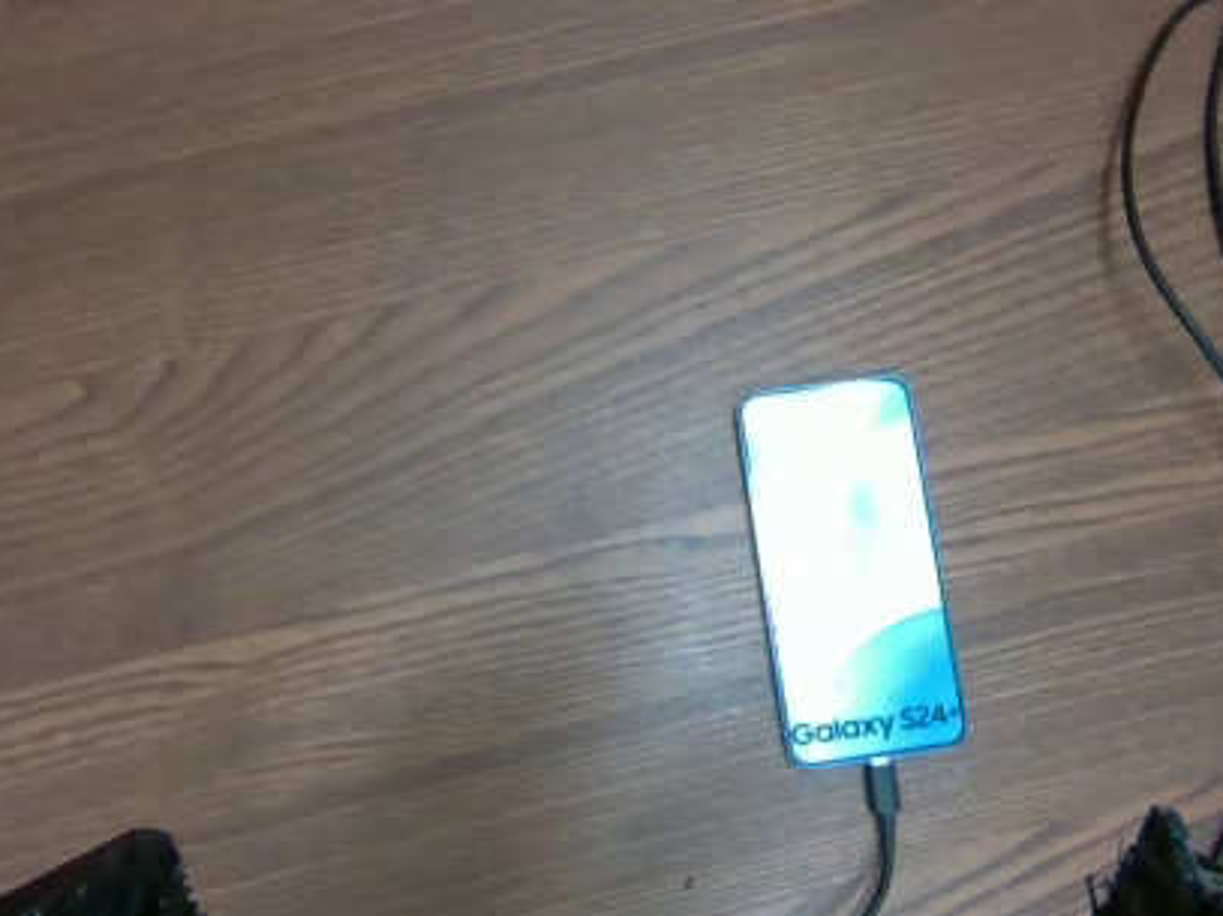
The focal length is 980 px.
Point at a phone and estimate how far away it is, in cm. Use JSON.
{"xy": [827, 436], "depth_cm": 41.4}
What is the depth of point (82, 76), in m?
0.43
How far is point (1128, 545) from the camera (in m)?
0.42
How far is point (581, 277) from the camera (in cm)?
42.6
